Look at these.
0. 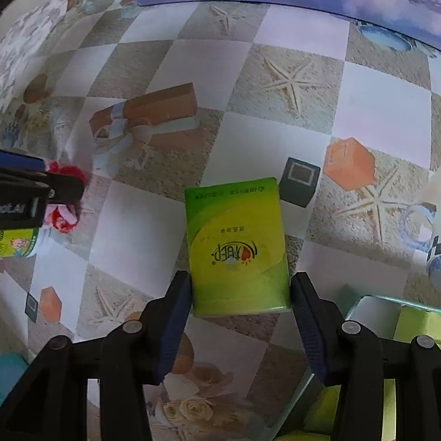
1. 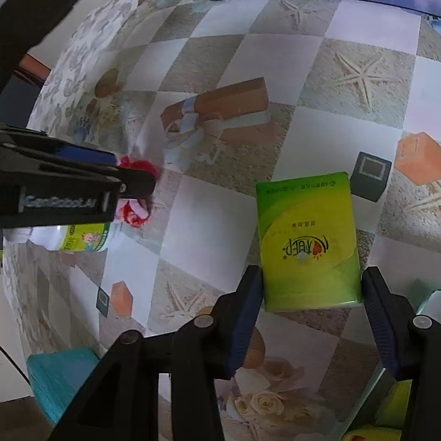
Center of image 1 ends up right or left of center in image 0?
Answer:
left
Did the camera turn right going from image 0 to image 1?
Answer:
no
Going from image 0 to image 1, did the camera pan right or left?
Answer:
left
